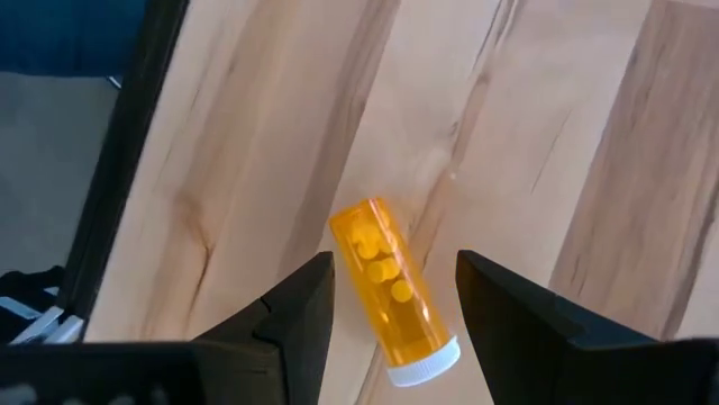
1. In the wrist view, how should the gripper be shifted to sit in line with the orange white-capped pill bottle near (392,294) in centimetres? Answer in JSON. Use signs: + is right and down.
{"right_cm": -0.2, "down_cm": 1.6}
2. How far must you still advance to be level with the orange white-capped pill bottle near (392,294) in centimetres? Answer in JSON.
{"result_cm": 0.8}
